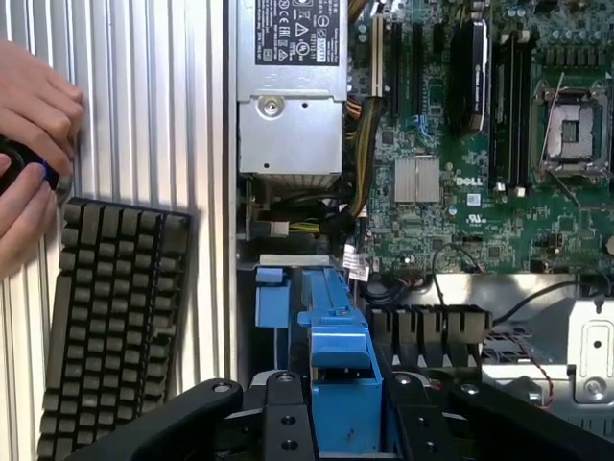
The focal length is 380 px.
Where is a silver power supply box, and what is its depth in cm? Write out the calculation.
Position in the image: (291, 40)
Endpoints: (238, 94), (346, 94)
Size in the image = 346 - 238 = 108 px
Real size ~ 6.6 cm
Distance = focal length * real size / size in the image = 380 * 6.6 / 108 = 23.2 cm
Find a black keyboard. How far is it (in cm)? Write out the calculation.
Position in the image: (120, 290)
Endpoints: (52, 328), (173, 342)
Size in the image = sqrt((173 - 52)**2 + (342 - 328)**2) = 122 px
Real size ~ 12.0 cm
Distance = focal length * real size / size in the image = 380 * 12.0 / 122 = 37.4 cm
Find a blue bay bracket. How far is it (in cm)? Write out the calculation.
Position in the image: (346, 403)
Endpoints: (311, 365), (374, 355)
Size in the image = sqrt((374 - 311)**2 + (365 - 355)**2) = 64 px
Real size ~ 2.0 cm
Distance = focal length * real size / size in the image = 380 * 2.0 / 64 = 11.9 cm
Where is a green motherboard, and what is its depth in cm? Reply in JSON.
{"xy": [554, 226], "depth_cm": 38.3}
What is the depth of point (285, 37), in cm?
22.5
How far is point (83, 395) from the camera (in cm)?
37.7
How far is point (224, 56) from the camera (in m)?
0.397
